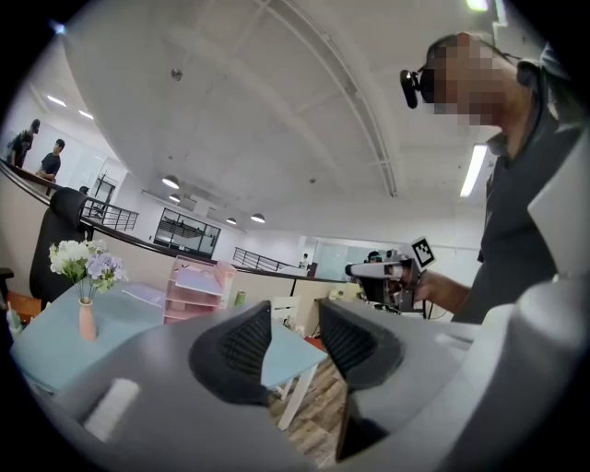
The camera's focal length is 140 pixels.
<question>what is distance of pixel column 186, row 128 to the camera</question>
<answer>Around 246 centimeters</answer>
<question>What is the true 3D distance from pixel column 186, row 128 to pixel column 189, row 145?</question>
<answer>Around 64 centimeters</answer>
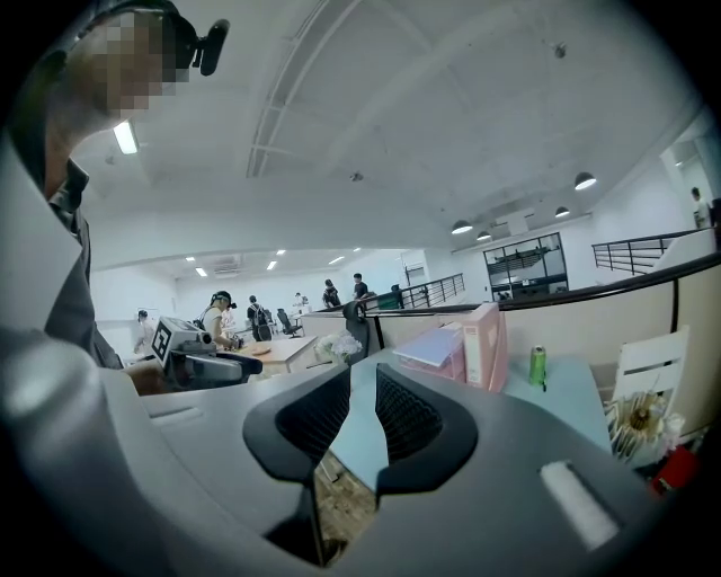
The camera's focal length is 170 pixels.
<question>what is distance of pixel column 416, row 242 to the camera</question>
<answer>Around 455 centimeters</answer>
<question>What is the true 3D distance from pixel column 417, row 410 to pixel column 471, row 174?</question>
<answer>Around 498 centimeters</answer>
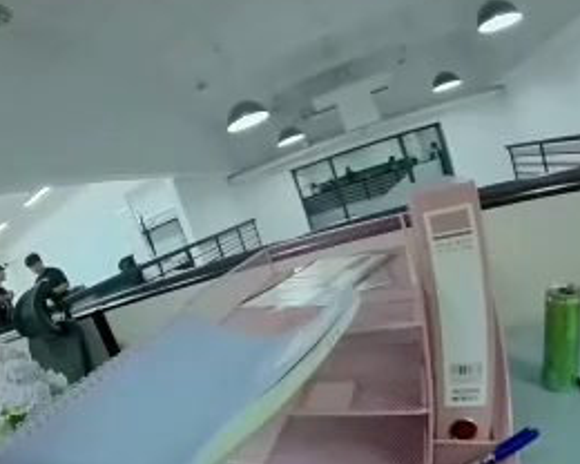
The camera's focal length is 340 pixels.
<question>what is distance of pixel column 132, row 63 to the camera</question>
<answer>Around 359 centimeters</answer>
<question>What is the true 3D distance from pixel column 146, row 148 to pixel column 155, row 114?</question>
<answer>Around 44 centimeters</answer>
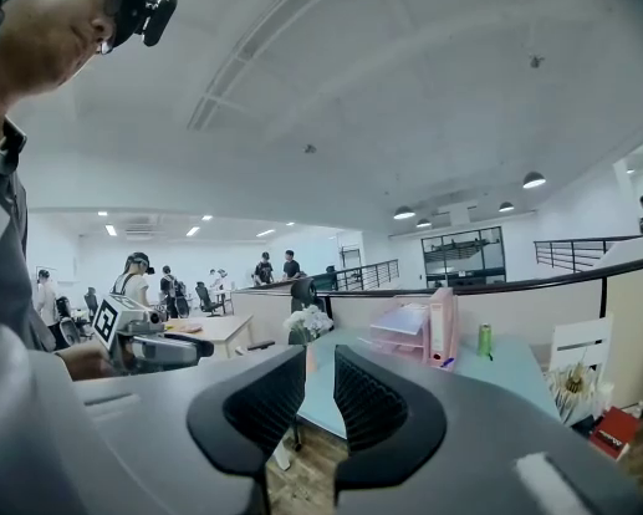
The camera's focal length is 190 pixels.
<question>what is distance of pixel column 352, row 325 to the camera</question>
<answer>Around 137 centimeters</answer>
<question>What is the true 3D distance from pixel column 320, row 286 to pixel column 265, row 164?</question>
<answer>Around 273 centimeters</answer>
